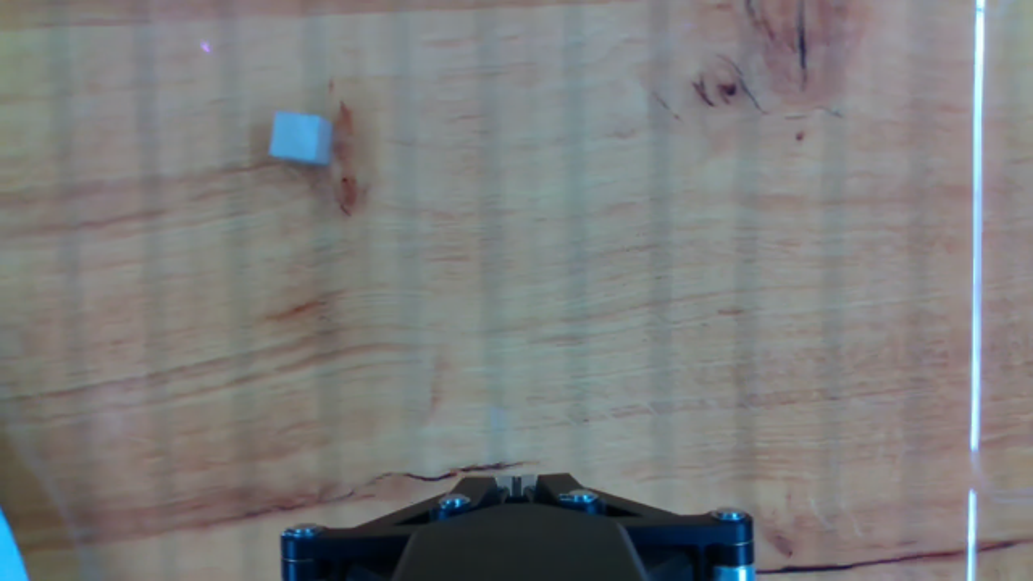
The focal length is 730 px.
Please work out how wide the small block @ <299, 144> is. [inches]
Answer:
Roughly 1.0 in
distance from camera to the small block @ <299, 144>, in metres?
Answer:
Roughly 0.326 m
